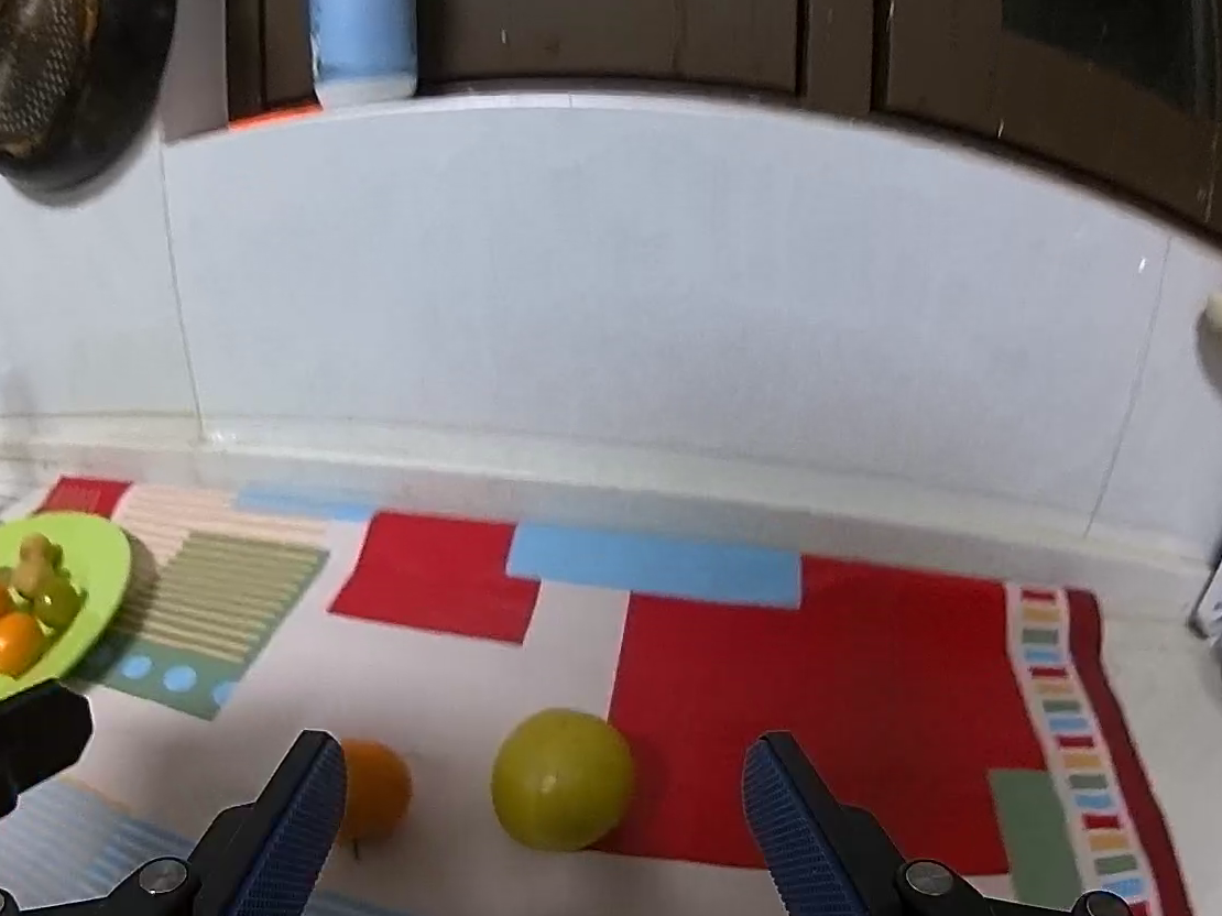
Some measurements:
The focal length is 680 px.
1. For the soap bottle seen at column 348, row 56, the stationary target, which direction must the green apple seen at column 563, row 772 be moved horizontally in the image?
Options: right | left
left
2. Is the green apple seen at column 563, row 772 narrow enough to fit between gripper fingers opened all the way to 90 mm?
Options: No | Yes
Yes
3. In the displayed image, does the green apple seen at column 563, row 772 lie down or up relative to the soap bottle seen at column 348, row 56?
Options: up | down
down
